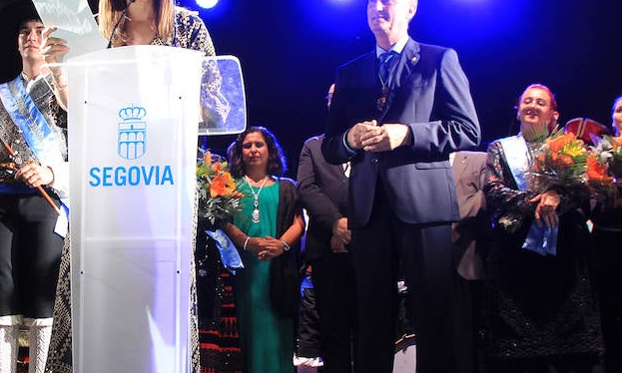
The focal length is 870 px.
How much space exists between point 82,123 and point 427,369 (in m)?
1.85

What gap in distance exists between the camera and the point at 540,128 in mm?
4977

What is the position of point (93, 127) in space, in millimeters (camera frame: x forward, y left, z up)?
(2780, 710, 194)

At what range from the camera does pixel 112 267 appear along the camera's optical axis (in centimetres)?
271

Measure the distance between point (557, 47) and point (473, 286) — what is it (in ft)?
15.5

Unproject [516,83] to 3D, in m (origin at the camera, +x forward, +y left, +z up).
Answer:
(9.13, -2.09, 1.06)

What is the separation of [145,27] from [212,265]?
6.20 feet

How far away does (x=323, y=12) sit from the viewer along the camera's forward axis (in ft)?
31.1

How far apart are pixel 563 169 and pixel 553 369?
1062mm

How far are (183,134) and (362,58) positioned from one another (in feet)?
5.37

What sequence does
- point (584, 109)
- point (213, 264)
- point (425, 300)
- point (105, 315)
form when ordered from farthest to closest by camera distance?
point (584, 109)
point (213, 264)
point (425, 300)
point (105, 315)

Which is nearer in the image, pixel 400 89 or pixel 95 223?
pixel 95 223

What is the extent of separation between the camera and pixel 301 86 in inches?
375

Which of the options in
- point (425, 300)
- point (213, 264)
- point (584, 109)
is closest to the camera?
point (425, 300)

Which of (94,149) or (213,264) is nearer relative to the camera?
(94,149)

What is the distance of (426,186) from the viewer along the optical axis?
382 cm

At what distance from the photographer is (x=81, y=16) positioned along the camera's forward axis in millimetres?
2879

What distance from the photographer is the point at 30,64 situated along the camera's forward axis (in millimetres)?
4505

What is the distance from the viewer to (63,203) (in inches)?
163

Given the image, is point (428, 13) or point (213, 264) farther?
point (428, 13)

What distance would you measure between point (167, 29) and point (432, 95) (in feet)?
4.37

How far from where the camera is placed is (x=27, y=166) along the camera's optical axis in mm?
3649

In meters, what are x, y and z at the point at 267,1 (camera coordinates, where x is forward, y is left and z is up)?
(9.65, 0.50, 2.06)
